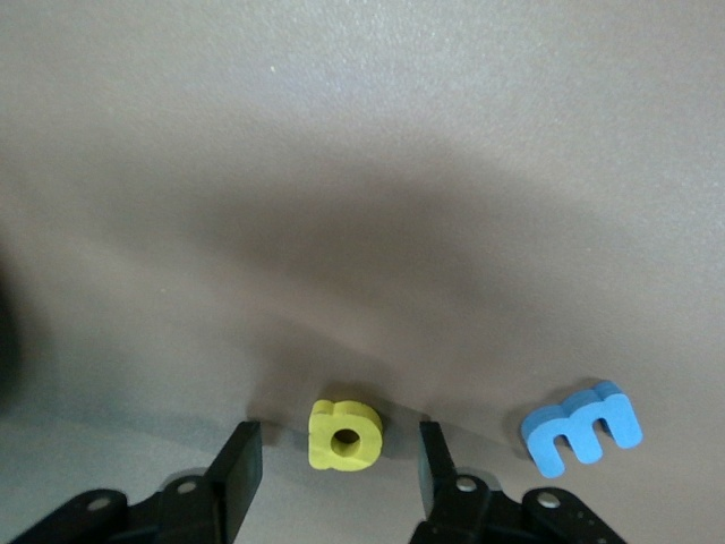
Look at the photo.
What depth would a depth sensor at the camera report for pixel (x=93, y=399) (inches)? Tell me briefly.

Around 5.8 inches.

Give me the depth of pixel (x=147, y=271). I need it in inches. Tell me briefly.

5.2 inches from the camera.

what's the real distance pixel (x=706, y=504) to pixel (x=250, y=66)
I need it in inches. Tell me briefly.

The distance is about 8.5 inches.

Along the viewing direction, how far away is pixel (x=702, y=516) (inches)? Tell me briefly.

Close to 6.5 inches.

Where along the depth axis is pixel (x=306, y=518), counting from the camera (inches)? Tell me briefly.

I'd say 6.6 inches.

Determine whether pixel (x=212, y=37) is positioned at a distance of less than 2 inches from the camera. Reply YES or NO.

NO.

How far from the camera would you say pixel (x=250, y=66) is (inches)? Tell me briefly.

Looks like 4.5 inches.

